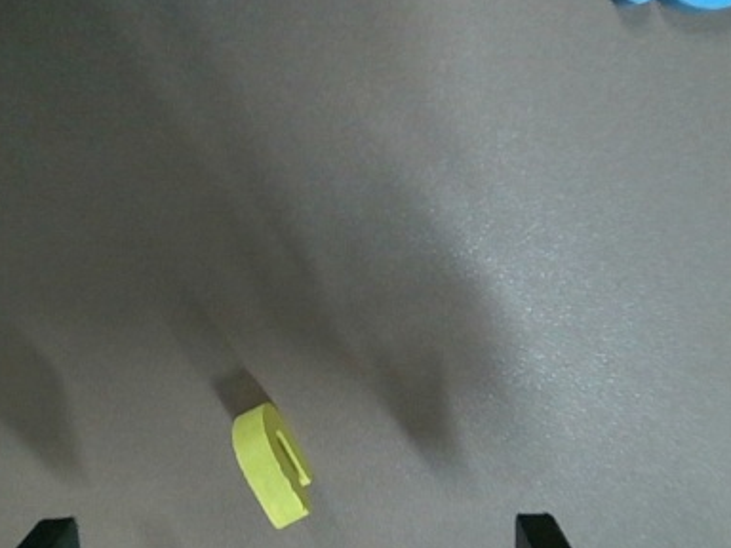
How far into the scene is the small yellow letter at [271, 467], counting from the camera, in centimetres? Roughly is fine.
Roughly 16 cm from the viewpoint.
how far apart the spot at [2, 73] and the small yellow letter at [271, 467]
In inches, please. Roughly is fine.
About 4 in.
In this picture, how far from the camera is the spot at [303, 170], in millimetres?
It's roughly 168 mm from the lens.
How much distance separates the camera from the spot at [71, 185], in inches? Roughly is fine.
Close to 7 in.
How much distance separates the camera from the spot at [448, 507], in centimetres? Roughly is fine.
19 cm or so.
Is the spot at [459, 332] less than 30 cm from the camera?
yep
